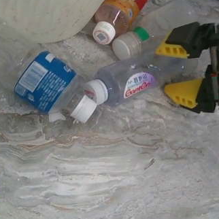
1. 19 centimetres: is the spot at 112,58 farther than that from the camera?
Yes
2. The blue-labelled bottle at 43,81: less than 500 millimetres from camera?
Yes
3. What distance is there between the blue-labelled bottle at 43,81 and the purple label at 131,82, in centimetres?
About 11.6 centimetres
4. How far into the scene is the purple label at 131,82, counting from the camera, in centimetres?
About 35.0 centimetres
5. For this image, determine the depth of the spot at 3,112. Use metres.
About 0.323 metres
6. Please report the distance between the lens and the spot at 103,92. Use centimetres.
About 34.2 centimetres
